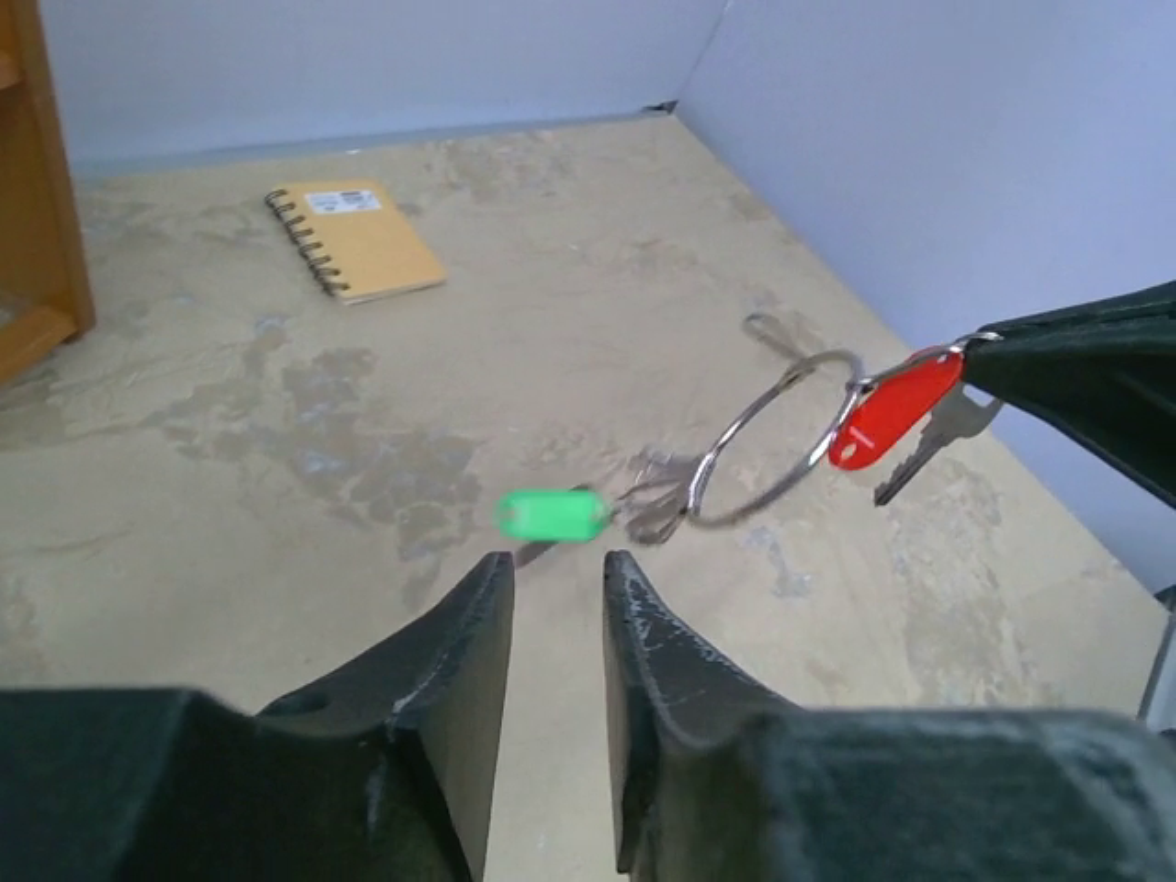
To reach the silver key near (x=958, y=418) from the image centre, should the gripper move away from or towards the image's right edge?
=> towards
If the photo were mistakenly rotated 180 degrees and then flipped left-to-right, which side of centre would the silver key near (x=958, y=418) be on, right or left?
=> right
